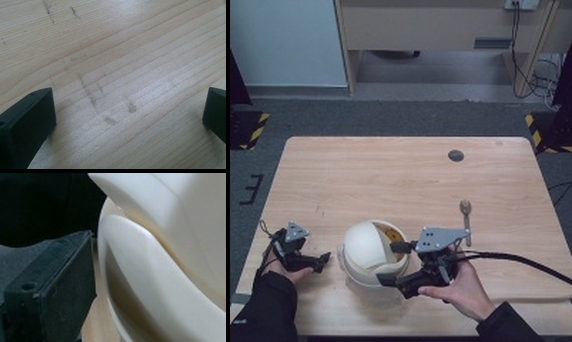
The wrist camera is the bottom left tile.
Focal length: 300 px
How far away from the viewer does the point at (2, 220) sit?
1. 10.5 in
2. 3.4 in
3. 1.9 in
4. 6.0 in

1

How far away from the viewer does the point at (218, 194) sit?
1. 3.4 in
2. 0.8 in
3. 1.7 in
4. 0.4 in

1

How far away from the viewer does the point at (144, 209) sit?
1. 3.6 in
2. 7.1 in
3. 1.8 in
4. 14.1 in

1

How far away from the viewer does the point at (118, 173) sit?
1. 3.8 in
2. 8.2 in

1

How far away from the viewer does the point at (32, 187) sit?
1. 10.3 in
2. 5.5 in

1

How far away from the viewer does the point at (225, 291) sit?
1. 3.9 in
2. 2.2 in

1

